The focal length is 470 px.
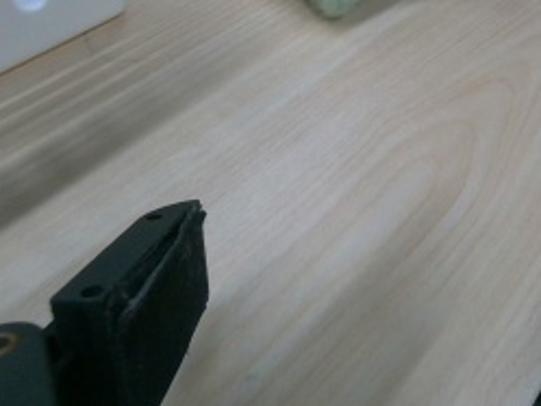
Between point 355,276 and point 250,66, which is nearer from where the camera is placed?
point 355,276

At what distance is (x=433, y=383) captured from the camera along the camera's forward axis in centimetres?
11.4

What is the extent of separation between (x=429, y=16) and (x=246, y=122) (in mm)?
92

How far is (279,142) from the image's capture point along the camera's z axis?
0.473 ft

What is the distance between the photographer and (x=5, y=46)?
0.137 m

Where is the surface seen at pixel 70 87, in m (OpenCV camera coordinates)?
(-0.057, -0.034, 0.147)

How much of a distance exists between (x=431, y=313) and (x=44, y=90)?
0.412ft

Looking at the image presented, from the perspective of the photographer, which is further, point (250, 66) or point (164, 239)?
point (250, 66)

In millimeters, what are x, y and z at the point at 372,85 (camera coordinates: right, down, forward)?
(35, -40, 159)

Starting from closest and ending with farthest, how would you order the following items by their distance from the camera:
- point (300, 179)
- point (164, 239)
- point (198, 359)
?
point (164, 239) → point (198, 359) → point (300, 179)

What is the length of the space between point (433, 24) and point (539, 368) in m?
0.130

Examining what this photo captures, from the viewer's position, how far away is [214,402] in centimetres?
10.9

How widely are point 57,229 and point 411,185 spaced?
0.097 metres

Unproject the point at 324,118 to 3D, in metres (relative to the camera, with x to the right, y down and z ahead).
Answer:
(0.018, -0.027, 0.150)

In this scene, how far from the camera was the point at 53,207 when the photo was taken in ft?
0.422

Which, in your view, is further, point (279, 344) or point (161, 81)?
point (161, 81)

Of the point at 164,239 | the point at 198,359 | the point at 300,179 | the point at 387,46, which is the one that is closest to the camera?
the point at 164,239

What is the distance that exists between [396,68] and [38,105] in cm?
11.3

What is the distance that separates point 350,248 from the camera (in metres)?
0.129

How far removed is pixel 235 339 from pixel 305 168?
0.053 m

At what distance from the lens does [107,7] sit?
0.152m

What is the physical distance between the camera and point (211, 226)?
0.425 ft

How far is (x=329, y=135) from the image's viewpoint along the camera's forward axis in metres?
0.147
